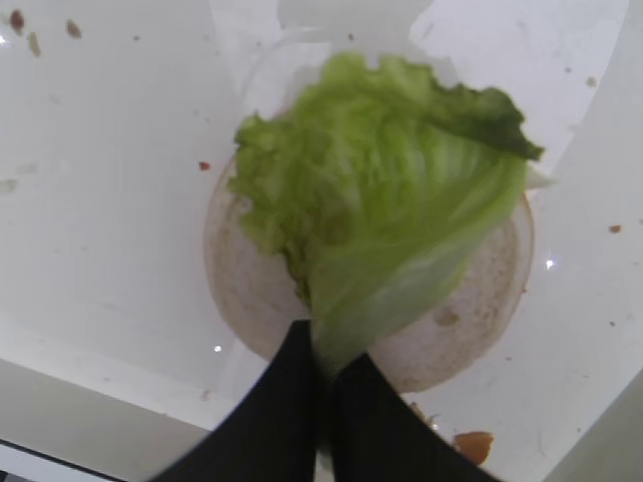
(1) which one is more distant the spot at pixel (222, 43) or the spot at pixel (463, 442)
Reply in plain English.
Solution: Seen from the camera, of the spot at pixel (222, 43) and the spot at pixel (463, 442) the further one is the spot at pixel (463, 442).
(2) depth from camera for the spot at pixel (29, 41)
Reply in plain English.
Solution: The image puts the spot at pixel (29, 41) at a depth of 135 mm.
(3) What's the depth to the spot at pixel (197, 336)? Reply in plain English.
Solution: The camera sees the spot at pixel (197, 336) at a depth of 171 mm.
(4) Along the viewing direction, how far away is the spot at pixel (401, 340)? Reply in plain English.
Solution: The scene depth at the spot at pixel (401, 340) is 148 mm.
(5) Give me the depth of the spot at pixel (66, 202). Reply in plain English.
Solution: The spot at pixel (66, 202) has a depth from the camera of 153 mm.
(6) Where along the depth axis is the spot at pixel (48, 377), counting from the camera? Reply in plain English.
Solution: As far as I can tell, the spot at pixel (48, 377) is 183 mm from the camera.
